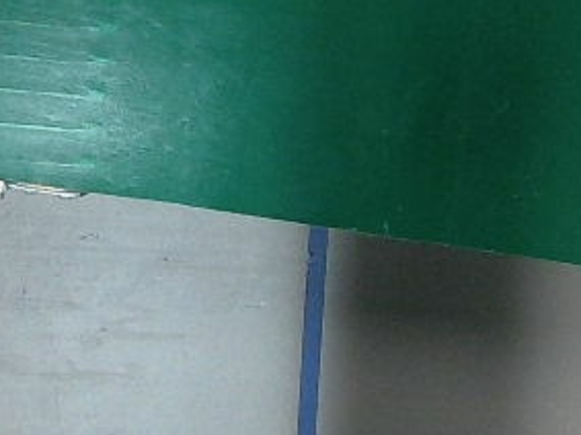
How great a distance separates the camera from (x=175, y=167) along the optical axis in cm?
42.0

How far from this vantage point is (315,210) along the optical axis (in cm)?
42.2

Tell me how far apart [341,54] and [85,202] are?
0.167m

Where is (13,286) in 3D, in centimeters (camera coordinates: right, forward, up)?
(-14.5, 50.5, -3.6)

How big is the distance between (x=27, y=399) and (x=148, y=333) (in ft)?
0.241

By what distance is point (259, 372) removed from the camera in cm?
51.1

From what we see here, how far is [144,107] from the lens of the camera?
0.417 m

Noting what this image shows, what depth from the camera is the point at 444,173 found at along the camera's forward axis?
16.50 inches

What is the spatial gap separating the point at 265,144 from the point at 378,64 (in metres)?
0.061

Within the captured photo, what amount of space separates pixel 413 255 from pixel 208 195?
131 mm

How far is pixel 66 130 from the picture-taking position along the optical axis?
1.372 ft

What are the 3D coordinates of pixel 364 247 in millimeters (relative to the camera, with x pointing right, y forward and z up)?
(39, 499, -15)

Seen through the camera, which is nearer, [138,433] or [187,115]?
[187,115]

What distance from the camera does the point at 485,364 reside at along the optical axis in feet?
1.668

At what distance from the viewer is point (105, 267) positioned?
1.649ft

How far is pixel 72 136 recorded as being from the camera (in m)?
0.419

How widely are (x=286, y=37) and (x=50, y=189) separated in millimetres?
125

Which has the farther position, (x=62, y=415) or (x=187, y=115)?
(x=62, y=415)

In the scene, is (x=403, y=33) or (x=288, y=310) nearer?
(x=403, y=33)

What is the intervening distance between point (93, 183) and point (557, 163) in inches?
8.08

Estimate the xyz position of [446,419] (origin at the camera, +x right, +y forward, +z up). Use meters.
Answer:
(0.083, 0.513, -0.106)
